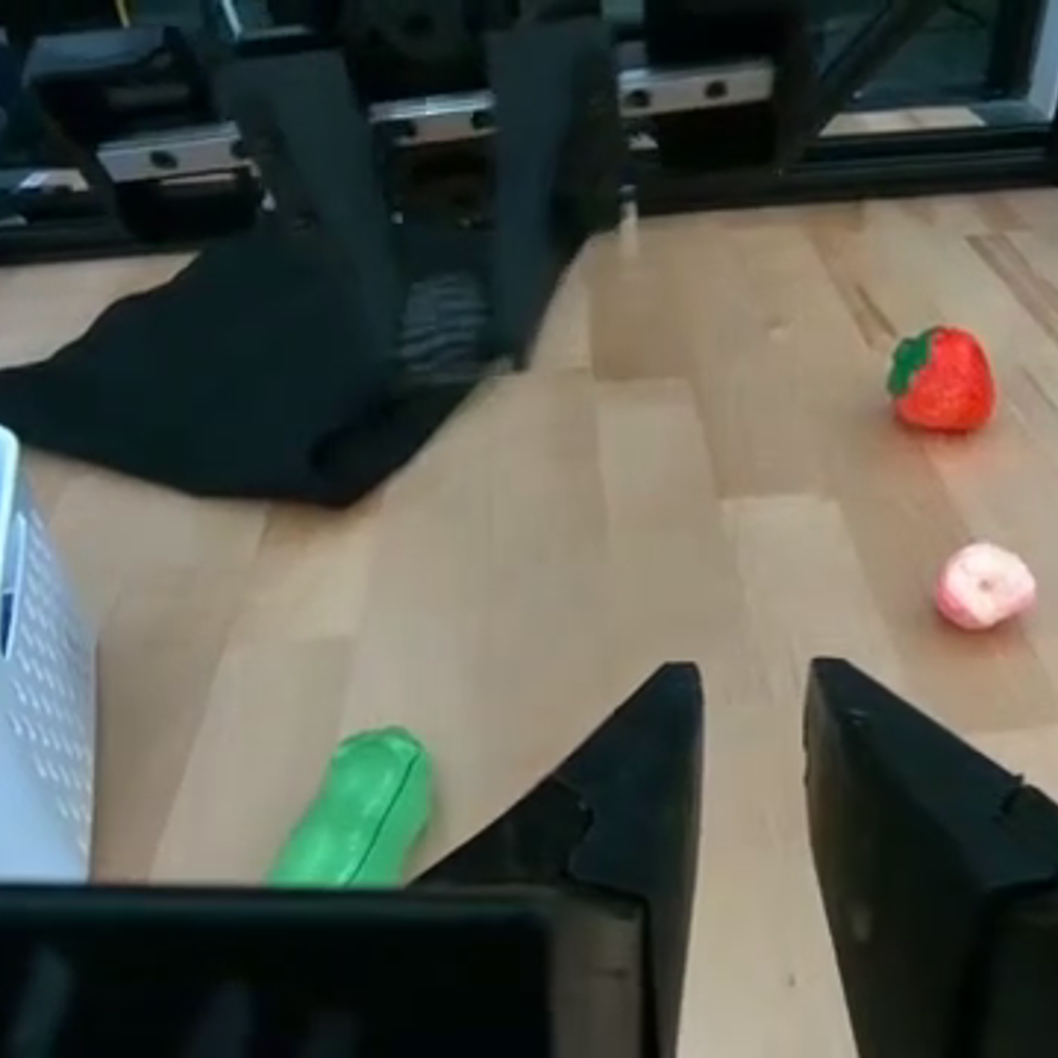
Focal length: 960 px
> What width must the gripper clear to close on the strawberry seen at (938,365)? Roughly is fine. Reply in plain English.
About 43 millimetres across.
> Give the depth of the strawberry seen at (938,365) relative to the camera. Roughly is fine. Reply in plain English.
Roughly 403 millimetres from the viewpoint.
